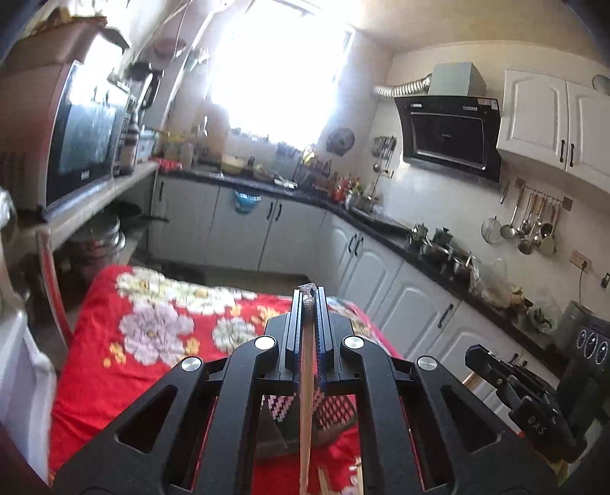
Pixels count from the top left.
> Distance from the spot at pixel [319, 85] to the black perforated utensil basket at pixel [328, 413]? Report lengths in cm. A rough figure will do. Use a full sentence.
The 3D distance between the black perforated utensil basket at pixel [328, 413] and the spot at pixel [319, 85] comes to 244 centimeters.
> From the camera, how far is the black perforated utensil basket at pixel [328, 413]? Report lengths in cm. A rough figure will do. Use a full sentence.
The z-distance from the camera to the black perforated utensil basket at pixel [328, 413] is 29 centimeters.
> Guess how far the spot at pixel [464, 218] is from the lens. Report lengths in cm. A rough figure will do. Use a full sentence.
The spot at pixel [464, 218] sits 132 centimeters from the camera.
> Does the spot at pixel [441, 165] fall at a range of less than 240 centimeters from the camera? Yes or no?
Yes
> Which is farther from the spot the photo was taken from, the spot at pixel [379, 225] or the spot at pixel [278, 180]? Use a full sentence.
Of the spot at pixel [379, 225] and the spot at pixel [278, 180], the one with the larger depth is the spot at pixel [278, 180].
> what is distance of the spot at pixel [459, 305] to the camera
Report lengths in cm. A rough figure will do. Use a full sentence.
Looking through the camera, the spot at pixel [459, 305] is about 83 centimeters away.
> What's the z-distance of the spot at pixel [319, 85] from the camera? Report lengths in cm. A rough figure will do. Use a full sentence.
Measured from the camera, the spot at pixel [319, 85] is 193 centimeters away.
